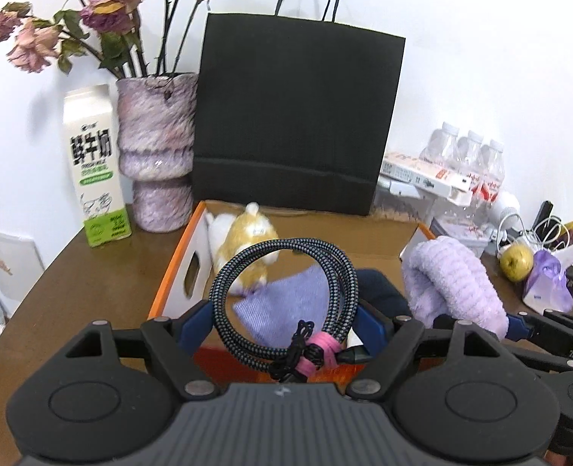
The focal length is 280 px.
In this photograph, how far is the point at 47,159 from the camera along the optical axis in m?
0.449

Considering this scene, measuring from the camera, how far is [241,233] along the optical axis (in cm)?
27.8

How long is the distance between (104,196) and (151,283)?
14.9 centimetres

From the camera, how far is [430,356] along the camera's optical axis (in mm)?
86

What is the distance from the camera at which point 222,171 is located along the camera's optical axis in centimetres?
37.0

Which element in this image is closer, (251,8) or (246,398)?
(246,398)

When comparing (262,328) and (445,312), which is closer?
(445,312)

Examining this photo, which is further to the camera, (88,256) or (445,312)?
(88,256)

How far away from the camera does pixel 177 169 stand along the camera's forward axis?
0.366 m

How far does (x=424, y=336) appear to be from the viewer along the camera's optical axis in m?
0.089

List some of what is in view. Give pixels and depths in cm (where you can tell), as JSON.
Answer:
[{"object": "coiled black braided cable", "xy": [334, 271]}, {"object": "orange cardboard box", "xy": [171, 282], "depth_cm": 24.1}]

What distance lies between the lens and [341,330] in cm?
13.1

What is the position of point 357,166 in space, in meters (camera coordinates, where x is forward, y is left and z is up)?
(0.362, -0.095, 0.088)

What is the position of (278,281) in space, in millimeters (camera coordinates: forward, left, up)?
(337, 10, -59)

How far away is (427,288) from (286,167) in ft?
0.804

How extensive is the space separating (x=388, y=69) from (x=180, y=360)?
0.357 m

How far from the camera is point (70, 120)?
0.866ft

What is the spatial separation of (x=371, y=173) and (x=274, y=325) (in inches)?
9.09
